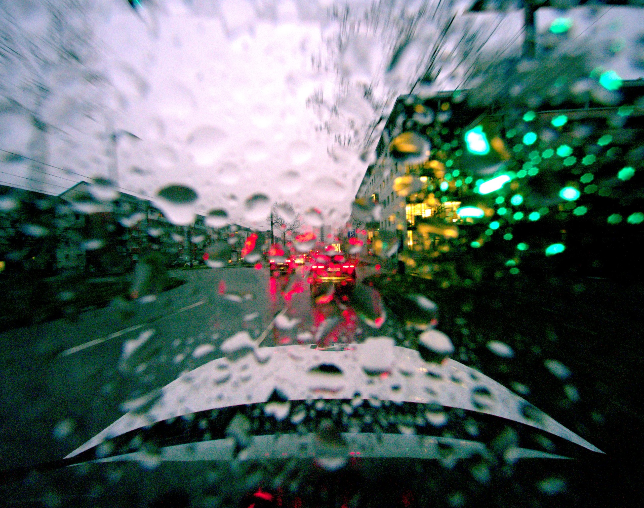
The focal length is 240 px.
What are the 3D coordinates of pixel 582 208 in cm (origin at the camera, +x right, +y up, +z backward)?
(3307, 557, -3114)

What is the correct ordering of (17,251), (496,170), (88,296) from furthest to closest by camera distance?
(17,251)
(88,296)
(496,170)

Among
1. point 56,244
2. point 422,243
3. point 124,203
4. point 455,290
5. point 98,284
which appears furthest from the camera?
point 124,203

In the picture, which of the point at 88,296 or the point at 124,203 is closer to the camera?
the point at 88,296

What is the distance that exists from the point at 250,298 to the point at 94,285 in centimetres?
1191

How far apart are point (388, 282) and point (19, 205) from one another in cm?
5858

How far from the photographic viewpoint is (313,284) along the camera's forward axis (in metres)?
8.83

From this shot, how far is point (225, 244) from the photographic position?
4443cm

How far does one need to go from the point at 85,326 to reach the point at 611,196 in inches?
1968

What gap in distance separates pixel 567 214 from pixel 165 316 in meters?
43.6

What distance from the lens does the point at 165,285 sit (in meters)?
11.4

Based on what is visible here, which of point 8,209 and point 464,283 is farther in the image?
point 8,209

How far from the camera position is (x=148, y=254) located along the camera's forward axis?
187ft

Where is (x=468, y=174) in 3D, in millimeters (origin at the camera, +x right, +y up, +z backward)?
(2449, 1336, -4155)

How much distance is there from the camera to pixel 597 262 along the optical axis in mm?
10449

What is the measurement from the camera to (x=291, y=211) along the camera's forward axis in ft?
143

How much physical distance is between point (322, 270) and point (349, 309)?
5.46 ft

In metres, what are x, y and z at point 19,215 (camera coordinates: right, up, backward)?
(-48.10, 5.79, -37.72)

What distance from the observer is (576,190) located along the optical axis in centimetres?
3110

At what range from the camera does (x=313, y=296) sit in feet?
28.6

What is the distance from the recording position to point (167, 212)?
210 feet

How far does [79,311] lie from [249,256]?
51225 millimetres

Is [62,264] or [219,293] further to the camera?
[62,264]
